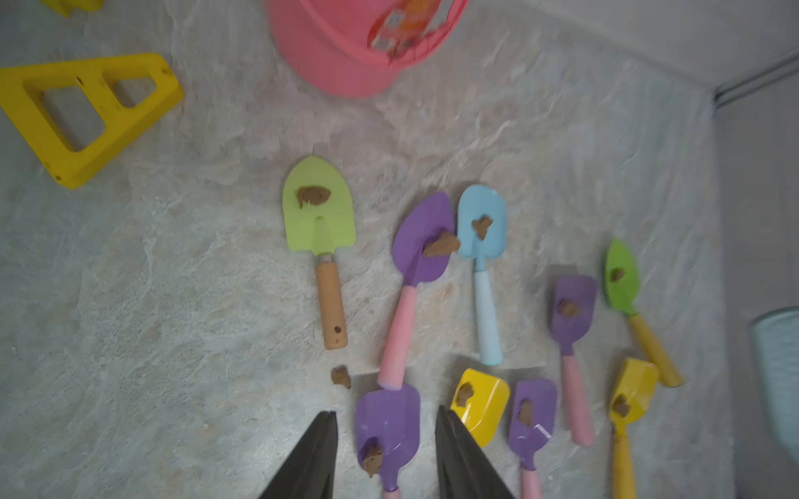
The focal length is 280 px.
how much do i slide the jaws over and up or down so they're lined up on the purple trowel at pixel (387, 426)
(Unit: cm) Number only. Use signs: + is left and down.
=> [0.1, 18.7]
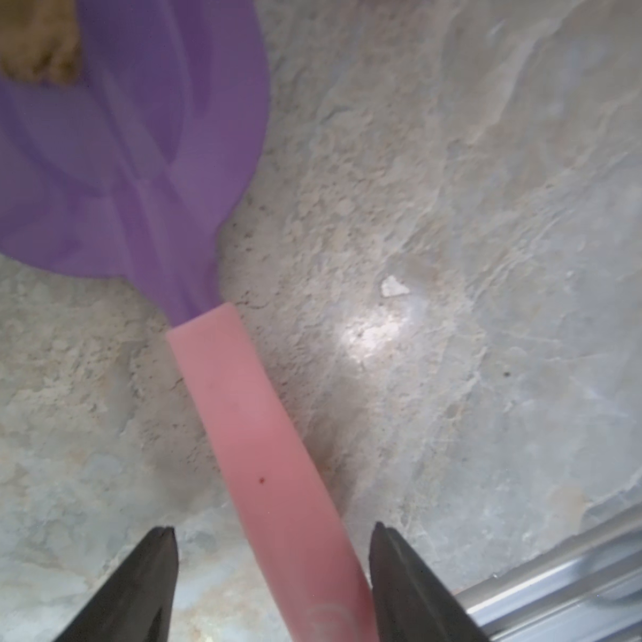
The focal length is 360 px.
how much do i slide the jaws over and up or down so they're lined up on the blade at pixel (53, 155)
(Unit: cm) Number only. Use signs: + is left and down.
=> [4.8, -8.6]
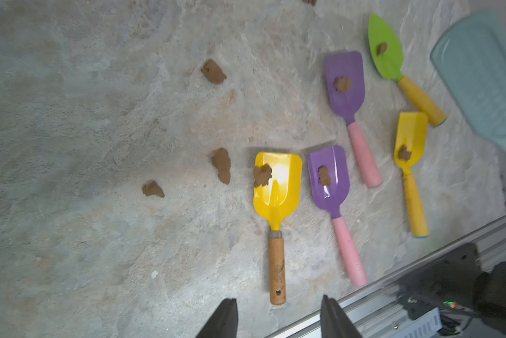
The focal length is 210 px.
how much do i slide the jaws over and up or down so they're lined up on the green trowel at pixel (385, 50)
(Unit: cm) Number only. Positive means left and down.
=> [-18.5, -11.8]
